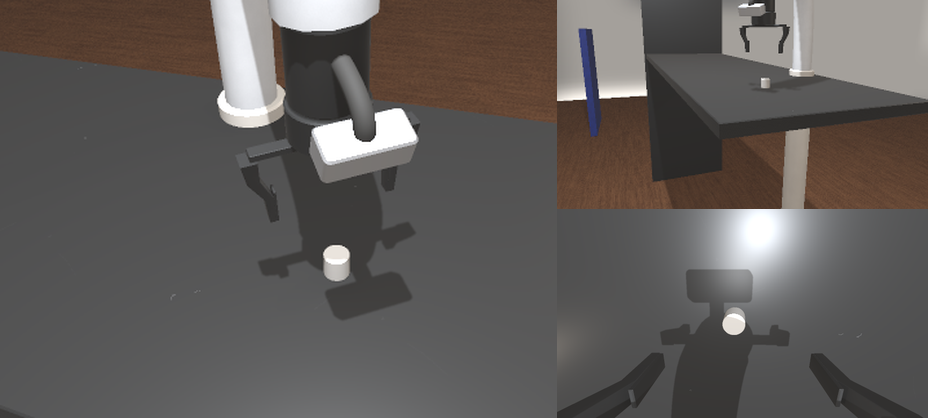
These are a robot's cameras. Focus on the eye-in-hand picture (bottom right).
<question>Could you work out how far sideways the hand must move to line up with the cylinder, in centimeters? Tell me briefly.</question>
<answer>0.4 cm left to line up with the cylinder.</answer>
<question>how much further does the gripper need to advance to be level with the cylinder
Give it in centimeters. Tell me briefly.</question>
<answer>7.1 cm in the pointing direction.</answer>
